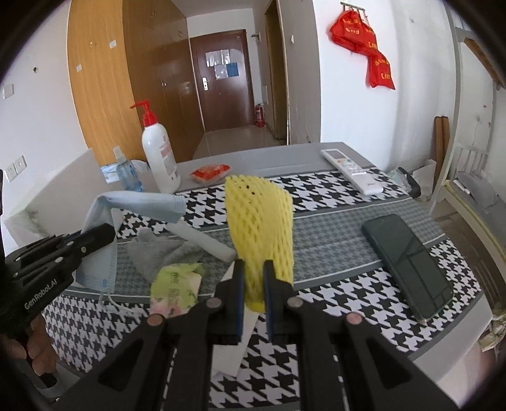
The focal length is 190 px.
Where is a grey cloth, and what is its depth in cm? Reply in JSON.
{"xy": [150, 251], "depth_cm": 22.7}
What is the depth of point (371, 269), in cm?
19.6
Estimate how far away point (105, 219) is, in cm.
13.7
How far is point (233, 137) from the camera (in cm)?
306.7
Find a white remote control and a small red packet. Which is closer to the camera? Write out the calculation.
White remote control: pixel (357, 176), depth ≈ 32.3 cm
Small red packet: pixel (211, 173), depth ≈ 37.2 cm
Compare the depths: 32.3 < 37.2
Closer to the camera: white remote control
